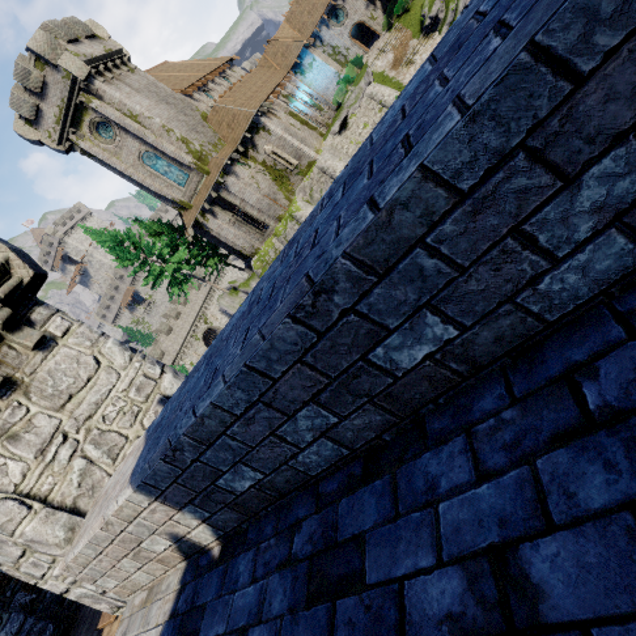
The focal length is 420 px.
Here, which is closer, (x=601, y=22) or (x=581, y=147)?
(x=601, y=22)

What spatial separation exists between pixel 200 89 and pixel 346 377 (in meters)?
38.9

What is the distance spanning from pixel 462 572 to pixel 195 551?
3.31 metres

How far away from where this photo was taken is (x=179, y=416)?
313cm

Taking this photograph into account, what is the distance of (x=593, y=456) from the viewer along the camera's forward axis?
161 cm

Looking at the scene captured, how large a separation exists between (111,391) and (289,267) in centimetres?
612

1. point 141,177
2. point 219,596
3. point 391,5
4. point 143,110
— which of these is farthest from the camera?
point 391,5

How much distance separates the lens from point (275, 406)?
2583 millimetres

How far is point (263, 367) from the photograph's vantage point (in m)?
2.36

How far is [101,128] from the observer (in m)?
28.0

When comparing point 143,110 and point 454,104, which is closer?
point 454,104

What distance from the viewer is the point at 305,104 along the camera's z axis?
123ft

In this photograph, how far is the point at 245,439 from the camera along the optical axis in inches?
113

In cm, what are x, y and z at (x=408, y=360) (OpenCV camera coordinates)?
(45, 20, 220)

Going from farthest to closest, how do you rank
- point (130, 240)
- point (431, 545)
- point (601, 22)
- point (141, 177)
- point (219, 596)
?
point (130, 240) > point (141, 177) > point (219, 596) > point (431, 545) > point (601, 22)

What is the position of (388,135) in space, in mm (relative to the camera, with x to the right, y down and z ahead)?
(330, -883, 1974)

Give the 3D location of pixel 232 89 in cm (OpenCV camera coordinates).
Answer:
(-739, -1967, 3368)

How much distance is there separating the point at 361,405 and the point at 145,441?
9.02 ft

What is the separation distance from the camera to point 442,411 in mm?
2355

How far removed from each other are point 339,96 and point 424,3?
35.1 ft

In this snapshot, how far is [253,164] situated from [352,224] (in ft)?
105

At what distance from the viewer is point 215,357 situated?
122 inches

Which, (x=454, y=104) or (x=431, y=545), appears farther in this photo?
(x=431, y=545)
